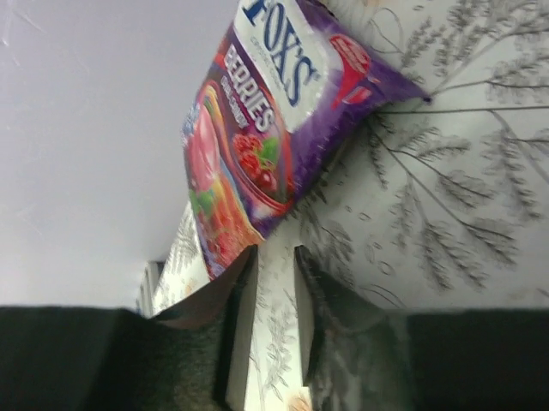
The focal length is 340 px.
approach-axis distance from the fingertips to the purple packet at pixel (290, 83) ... 4.1 centimeters.
